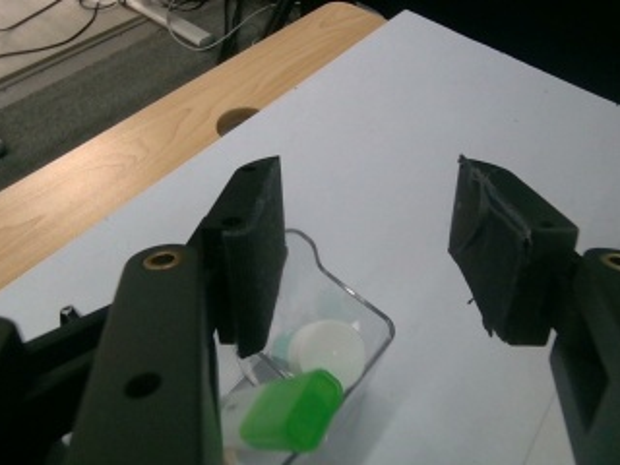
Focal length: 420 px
Depth to the spot at pixel (535,35), please. (in m) Reply in plain English.
=> Somewhere near 0.68m.
I want to know how far the spot at pixel (101,372) is from the camera. (in m) Reply in plain English.
=> About 0.06m.
Which is more close to camera, the spot at pixel (165,117) or the spot at pixel (144,41)? Reply in plain English.
=> The spot at pixel (165,117), it seems.
Does the spot at pixel (293,109) appear closer to the camera than the spot at pixel (433,235) in this picture?
=> nope
How much distance separates the camera from the spot at pixel (152,208) in m? Reply in plain English.
=> About 0.31m from the camera.
The spot at pixel (152,208) is how far from the spot at pixel (433,235) in m? Reply in plain English.
=> ~0.20m
